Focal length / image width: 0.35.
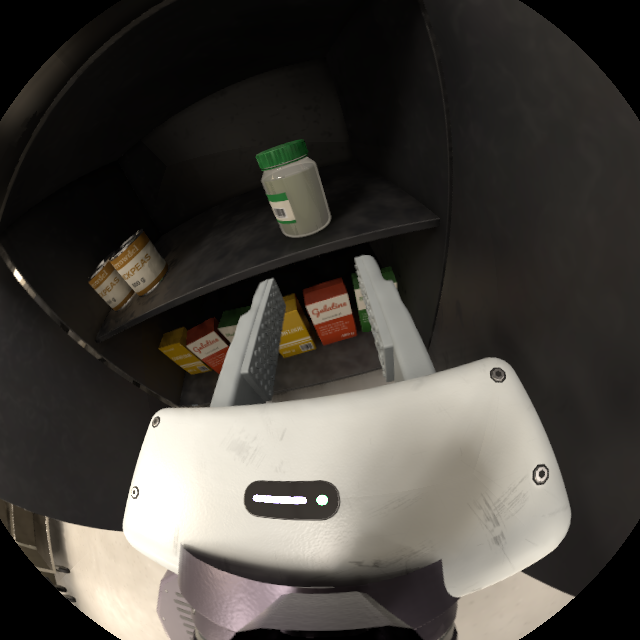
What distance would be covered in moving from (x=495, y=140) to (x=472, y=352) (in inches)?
9.34

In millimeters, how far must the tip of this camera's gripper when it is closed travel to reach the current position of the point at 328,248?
179

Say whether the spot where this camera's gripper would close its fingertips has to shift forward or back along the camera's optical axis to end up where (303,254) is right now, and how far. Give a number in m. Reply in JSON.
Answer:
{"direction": "forward", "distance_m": 0.166}

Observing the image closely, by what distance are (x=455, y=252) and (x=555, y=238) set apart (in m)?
0.184

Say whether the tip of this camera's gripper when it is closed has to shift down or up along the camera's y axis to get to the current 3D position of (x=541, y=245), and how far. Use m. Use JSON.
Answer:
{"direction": "up", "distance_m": 0.021}

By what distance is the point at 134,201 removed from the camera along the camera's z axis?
552 millimetres

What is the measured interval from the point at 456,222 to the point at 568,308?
190 mm

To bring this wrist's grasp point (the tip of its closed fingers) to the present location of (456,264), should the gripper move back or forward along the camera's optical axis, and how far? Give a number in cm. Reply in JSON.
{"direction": "forward", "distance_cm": 11.6}

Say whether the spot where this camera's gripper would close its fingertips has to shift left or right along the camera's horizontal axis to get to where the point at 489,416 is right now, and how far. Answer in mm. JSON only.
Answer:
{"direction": "right", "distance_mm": 35}

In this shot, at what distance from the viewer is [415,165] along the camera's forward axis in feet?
0.925

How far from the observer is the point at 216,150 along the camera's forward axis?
1.764 feet

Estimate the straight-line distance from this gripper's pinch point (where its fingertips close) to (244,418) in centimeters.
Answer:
10.9

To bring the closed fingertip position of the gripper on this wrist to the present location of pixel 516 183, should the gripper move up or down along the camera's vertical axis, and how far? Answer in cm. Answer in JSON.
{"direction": "up", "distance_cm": 7.0}

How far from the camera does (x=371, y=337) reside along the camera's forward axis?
0.616 metres

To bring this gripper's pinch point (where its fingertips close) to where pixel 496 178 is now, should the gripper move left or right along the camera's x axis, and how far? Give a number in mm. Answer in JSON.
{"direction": "right", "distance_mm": 146}

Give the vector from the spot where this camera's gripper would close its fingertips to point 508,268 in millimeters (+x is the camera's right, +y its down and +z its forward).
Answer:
(160, -15, -1)

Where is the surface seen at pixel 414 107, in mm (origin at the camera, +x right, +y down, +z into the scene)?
(130, -292, 195)

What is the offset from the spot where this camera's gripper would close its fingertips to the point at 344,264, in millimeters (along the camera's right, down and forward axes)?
(95, -183, 705)

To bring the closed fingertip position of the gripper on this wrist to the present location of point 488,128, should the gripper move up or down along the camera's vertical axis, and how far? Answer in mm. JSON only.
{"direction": "up", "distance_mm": 124}

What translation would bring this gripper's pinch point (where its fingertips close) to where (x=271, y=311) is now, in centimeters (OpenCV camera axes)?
(-2.4, 2.4, -2.7)
